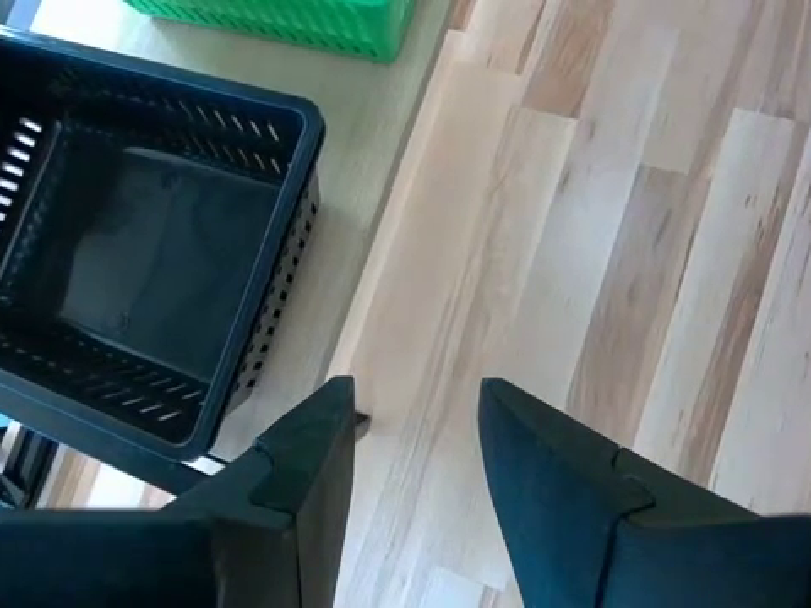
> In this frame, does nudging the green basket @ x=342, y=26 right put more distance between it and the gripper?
no
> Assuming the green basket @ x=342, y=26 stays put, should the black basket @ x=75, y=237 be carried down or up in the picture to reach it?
up
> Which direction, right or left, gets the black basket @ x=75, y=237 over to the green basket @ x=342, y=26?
right
